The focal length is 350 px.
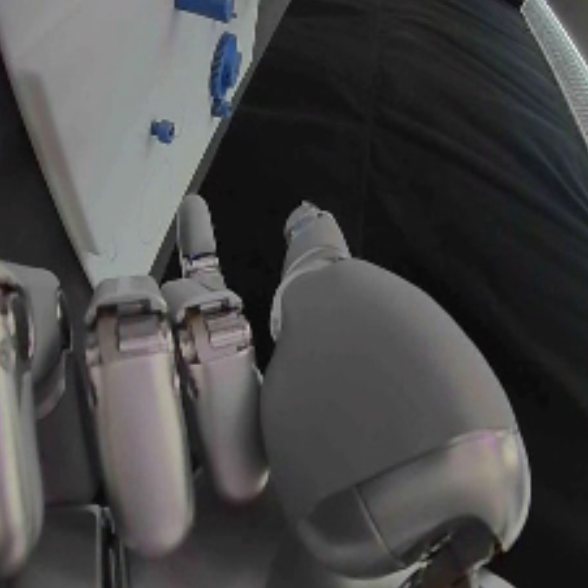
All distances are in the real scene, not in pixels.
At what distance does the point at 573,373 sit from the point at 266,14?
1253 mm

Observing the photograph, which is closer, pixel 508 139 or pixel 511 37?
pixel 508 139

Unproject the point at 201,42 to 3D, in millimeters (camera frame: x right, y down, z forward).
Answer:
(-79, -168, 258)

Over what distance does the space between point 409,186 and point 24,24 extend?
1125mm

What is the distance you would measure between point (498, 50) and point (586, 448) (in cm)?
183.0

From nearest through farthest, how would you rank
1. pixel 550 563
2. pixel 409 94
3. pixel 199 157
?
pixel 199 157, pixel 550 563, pixel 409 94

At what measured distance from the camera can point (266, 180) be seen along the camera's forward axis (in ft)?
3.21

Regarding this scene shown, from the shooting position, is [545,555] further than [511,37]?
No

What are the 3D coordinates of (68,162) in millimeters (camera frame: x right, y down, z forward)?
(-101, -44, 133)

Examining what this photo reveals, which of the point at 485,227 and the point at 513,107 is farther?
the point at 513,107

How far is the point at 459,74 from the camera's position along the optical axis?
56.95 inches

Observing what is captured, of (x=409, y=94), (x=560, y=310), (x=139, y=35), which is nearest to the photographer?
(x=139, y=35)

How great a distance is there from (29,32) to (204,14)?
0.378 ft

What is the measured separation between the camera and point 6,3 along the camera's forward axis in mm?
78

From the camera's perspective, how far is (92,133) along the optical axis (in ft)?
0.47

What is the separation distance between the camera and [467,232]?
106.8 centimetres

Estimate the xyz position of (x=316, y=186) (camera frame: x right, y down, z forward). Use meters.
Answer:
(0.065, -0.254, 1.009)

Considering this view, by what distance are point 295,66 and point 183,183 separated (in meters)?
1.05

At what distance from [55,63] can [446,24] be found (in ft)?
7.11

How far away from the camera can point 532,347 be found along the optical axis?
0.96 metres

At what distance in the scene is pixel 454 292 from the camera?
38.48 inches

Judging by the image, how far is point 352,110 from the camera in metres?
1.16

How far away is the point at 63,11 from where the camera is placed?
10.6 centimetres
